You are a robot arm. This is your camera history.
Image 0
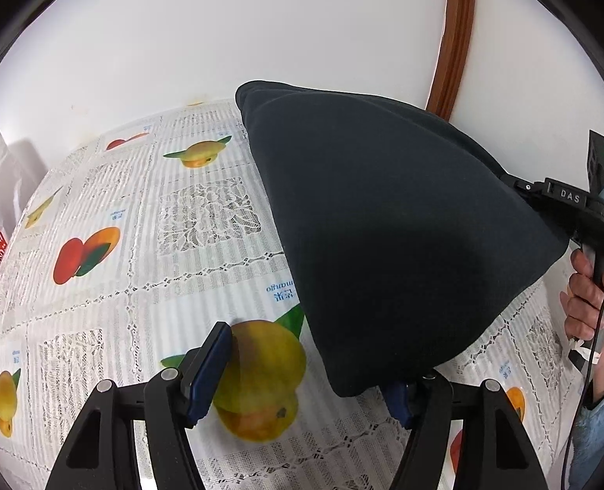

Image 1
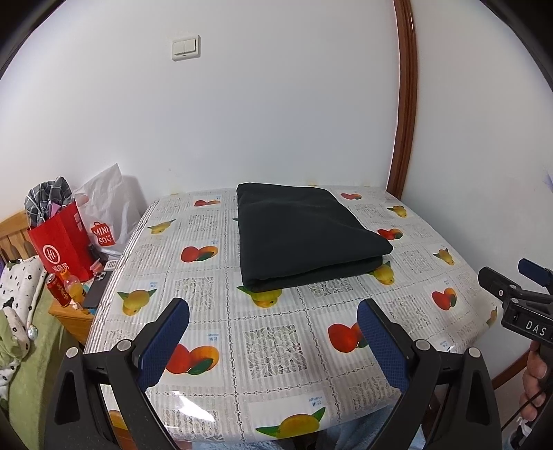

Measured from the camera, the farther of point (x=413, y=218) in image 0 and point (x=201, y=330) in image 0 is point (x=201, y=330) in image 0.
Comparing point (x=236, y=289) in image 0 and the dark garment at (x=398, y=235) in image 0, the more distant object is point (x=236, y=289) in image 0.
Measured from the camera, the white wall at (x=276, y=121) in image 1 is 619 millimeters away.
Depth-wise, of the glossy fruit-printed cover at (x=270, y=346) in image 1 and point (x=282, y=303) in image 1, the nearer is the glossy fruit-printed cover at (x=270, y=346) in image 1.
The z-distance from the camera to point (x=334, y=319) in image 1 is 308 millimeters.
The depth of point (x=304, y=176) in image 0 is 123 millimeters.
